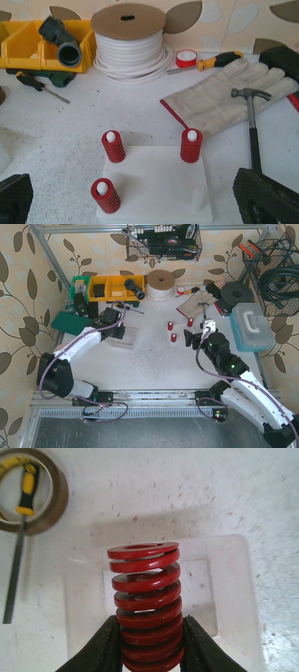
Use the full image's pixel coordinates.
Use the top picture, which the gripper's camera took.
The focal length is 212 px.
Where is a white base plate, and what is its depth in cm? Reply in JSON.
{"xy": [156, 180], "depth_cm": 32.3}
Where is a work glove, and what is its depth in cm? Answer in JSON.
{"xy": [226, 96], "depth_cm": 41.1}
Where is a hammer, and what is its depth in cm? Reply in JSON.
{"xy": [251, 125], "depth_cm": 35.3}
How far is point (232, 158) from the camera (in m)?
0.343
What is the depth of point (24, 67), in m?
0.567
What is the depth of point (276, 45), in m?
0.523
